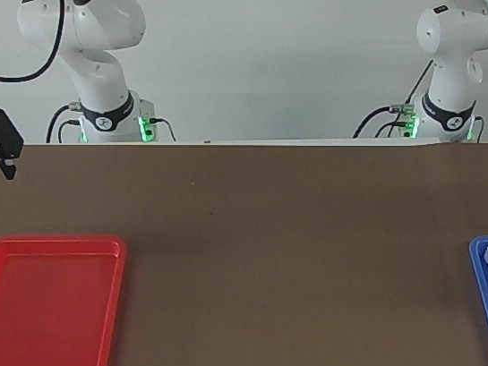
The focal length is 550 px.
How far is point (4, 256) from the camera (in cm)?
104.3
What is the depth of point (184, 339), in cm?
96.4
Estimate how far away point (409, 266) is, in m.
1.065
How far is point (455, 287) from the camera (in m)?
1.036
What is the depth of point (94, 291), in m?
1.014
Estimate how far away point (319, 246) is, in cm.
108.7
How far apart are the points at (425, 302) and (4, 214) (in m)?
0.852
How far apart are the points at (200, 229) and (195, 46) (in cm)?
88.3
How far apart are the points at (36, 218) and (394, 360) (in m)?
0.754
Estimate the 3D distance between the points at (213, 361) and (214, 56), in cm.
116.5
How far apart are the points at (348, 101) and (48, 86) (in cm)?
102.3
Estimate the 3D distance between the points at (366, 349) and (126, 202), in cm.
57.3
